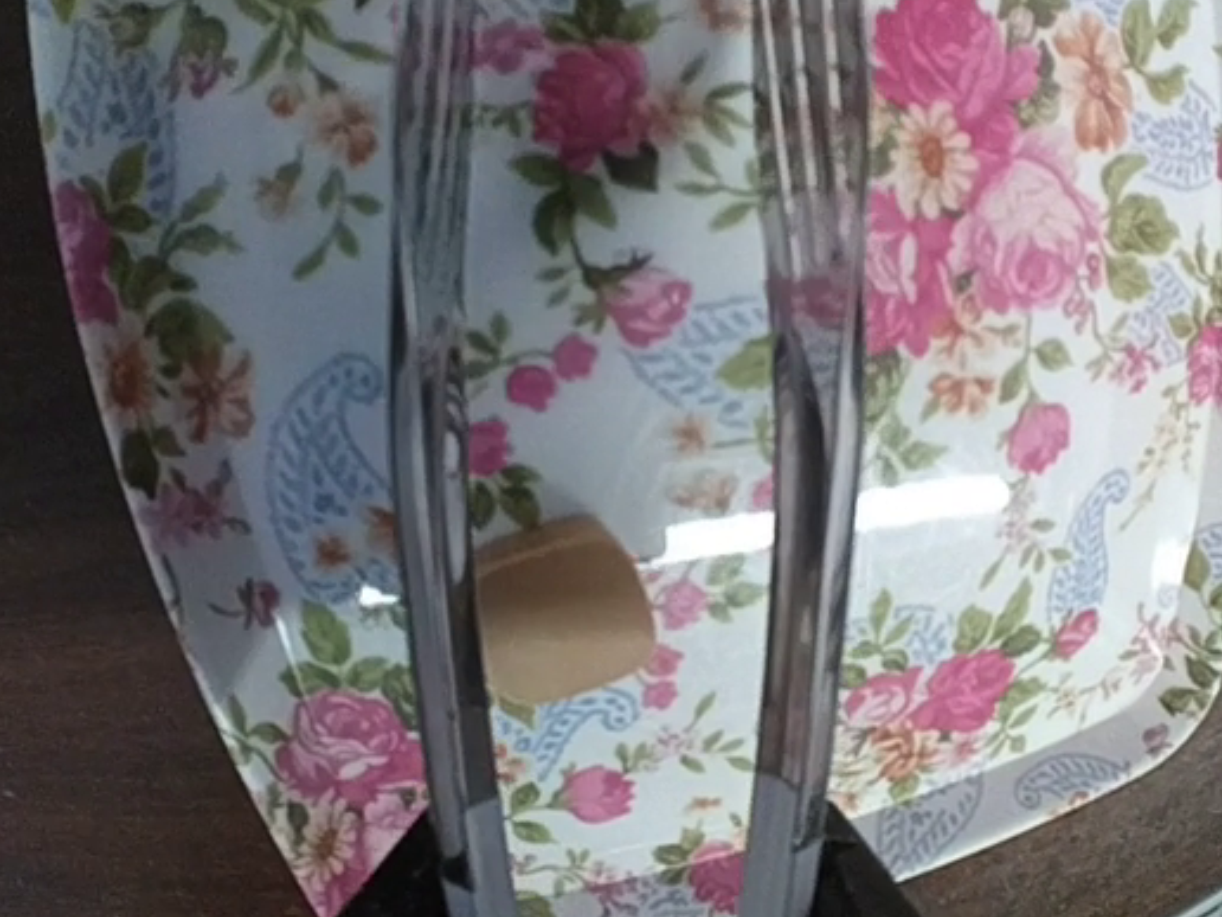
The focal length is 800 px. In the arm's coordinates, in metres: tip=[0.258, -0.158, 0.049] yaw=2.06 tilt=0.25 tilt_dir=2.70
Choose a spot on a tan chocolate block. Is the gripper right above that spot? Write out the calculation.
Tan chocolate block: pixel (567, 617)
Spot straight below the gripper: (591, 710)
Error right in the picture ≈ -0.003 m
Error up in the picture ≈ 0.018 m
Picture right, in the arm's axes = (cos(yaw), sin(yaw)) = (cos(2.06), sin(2.06)) = (-0.470, 0.883)
Picture up, in the arm's axes = (-sin(yaw), cos(yaw)) = (-0.883, -0.470)
Move = error right × picture right + error up × picture up = -0.003 × (-0.470, 0.883) + 0.018 × (-0.883, -0.470) = (-0.014, -0.011) m
New position = tip + move = (0.258, -0.158) + (-0.014, -0.011) = (0.244, -0.169) m
Length of the move = √((-0.014)² + (-0.011)²) = 0.018 m
Lined up (within 0.02 m)? 0.018 < 0.02, so yes
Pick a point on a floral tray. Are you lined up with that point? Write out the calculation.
Floral tray: pixel (1083, 207)
Spot straight below the gripper: (591, 710)
Error right in the picture ≈ 0.089 m
Error up in the picture ≈ 0.080 m
Picture right, in the arm's axes = (cos(yaw), sin(yaw)) = (cos(2.06), sin(2.06)) = (-0.470, 0.883)
Picture up, in the arm's axes = (-sin(yaw), cos(yaw)) = (-0.883, -0.470)
Move = error right × picture right + error up × picture up = 0.089 × (-0.470, 0.883) + 0.080 × (-0.883, -0.470) = (-0.112, 0.041) m
New position = tip + move = (0.258, -0.158) + (-0.112, 0.041) = (0.146, -0.117) m
Length of the move = √((-0.112)² + 0.041²) = 0.119 m
Lined up (within 0.02 m)? 0.119 ≥ 0.02, so no
